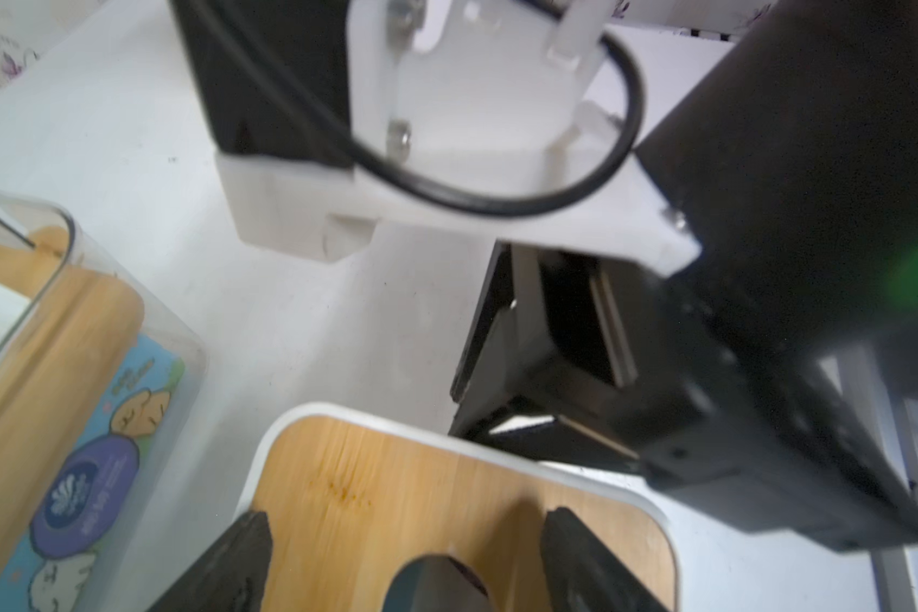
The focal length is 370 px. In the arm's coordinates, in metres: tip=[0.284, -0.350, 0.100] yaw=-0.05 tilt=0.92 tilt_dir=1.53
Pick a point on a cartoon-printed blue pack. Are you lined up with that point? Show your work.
Cartoon-printed blue pack: pixel (80, 489)
Going straight down, the gripper lands at: (408, 527)
Error right in the image ~ -0.144 m
Error up in the image ~ 0.011 m
Image right, in the arm's axes = (cos(yaw), sin(yaw)) = (cos(-0.05), sin(-0.05)) = (0.999, -0.050)
Image up, in the arm's axes = (-sin(yaw), cos(yaw)) = (0.050, 0.999)
Move = error right * image right + error up * image up = -0.144 * (0.999, -0.050) + 0.011 * (0.050, 0.999) = (-0.143, 0.018) m
Target = tip + move = (0.284, -0.350) + (-0.143, 0.018) = (0.141, -0.332) m
Distance to move = sqrt((-0.143)**2 + 0.018**2) = 0.144 m
Lined up (within 0.02 m)? 0.144 >= 0.02, so no
